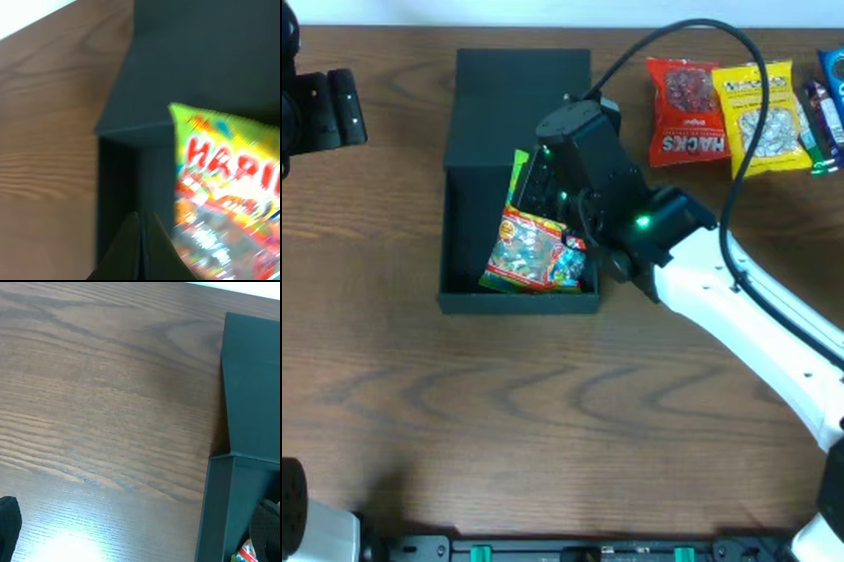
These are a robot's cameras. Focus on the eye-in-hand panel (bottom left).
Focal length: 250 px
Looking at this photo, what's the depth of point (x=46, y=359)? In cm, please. 38.9
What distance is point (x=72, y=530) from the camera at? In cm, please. 34.4
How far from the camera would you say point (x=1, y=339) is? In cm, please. 39.1
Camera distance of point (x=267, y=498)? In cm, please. 36.5
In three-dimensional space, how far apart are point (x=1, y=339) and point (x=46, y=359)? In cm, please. 8.1
